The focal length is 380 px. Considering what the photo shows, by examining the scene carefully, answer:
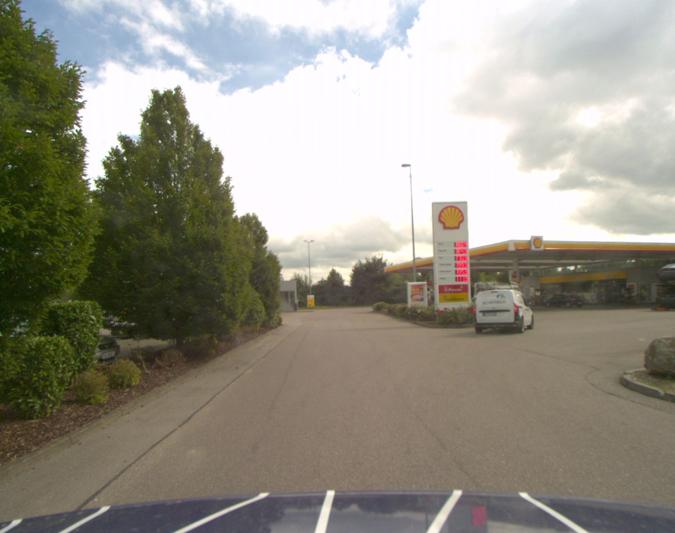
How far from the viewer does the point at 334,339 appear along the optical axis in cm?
1537

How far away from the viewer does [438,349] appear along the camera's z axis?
11729mm

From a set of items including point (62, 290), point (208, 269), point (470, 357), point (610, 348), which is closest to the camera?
point (62, 290)

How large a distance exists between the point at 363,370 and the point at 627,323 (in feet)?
55.6

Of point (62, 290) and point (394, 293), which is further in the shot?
point (394, 293)

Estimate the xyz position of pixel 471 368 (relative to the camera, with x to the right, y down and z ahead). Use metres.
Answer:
(3.12, 2.37, 8.62)

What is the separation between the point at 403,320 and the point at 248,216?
13.9 m

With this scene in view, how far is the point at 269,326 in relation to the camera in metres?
18.8

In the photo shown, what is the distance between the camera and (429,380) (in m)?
7.27

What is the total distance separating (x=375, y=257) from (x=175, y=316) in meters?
65.9

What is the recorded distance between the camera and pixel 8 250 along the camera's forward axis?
294 cm

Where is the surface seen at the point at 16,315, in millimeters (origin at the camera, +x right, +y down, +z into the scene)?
(-3156, 486, 3604)

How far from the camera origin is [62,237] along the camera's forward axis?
3.48 metres

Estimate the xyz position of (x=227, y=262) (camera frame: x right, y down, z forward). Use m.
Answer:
(-2.57, -0.07, 8.80)

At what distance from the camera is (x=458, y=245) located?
22220 millimetres

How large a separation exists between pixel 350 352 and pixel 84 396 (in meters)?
7.62

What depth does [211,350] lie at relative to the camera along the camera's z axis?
10393 mm

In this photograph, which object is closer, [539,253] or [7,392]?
[7,392]

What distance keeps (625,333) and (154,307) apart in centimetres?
1653

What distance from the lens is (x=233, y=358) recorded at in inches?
417

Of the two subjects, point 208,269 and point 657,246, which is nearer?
point 208,269

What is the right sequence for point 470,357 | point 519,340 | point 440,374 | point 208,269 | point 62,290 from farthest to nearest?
point 519,340
point 470,357
point 208,269
point 440,374
point 62,290

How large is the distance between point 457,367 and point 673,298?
28656mm
